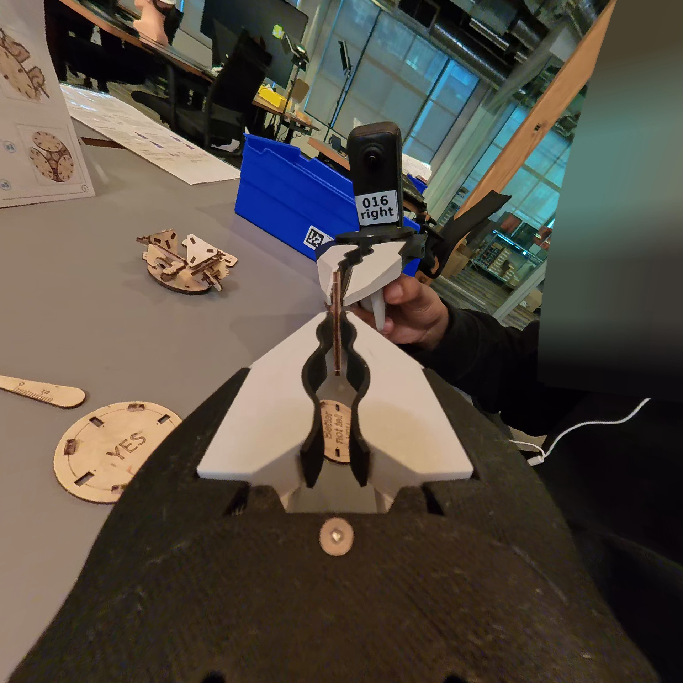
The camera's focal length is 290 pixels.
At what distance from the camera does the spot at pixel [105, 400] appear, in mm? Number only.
156

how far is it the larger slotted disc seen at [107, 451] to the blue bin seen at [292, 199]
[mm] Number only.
365

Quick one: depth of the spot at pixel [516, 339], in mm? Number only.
364

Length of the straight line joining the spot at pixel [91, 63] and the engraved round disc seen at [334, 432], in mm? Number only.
2762

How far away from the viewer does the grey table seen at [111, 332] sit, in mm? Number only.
188

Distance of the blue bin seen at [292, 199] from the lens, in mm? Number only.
399

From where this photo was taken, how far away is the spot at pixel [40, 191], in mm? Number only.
241

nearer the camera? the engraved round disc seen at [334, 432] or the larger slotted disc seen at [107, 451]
larger slotted disc

